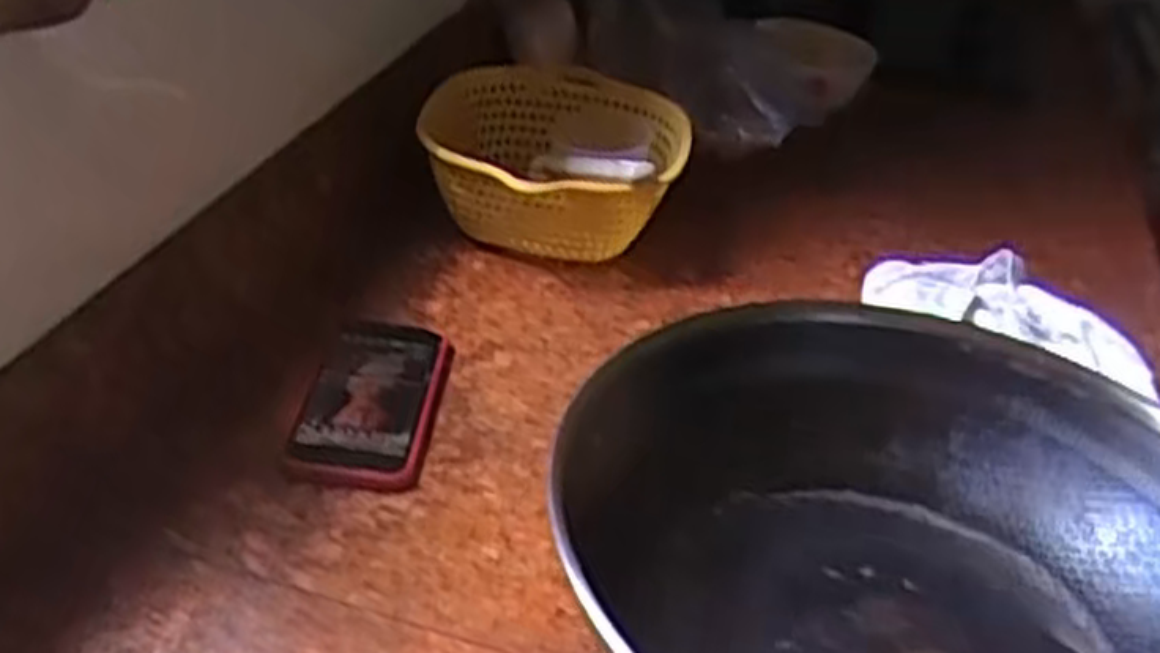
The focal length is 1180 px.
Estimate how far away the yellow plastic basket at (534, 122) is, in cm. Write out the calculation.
Edge pixels: (415, 134), (691, 134)
Actual span parallel to the image plane ≈ 18.8 cm
Span in the image = 691 - 415 = 276 px
Distance = focal length × actual span / span in the image = 1180 × 18.8 / 276 = 80.4 cm
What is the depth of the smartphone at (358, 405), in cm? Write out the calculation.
Edge pixels: (391, 323), (345, 486)
Actual span parallel to the image plane ≈ 9.1 cm
Span in the image = √((391 - 345)² + (486 - 323)²) = 169 px
Distance = focal length × actual span / span in the image = 1180 × 9.1 / 169 = 63.5 cm
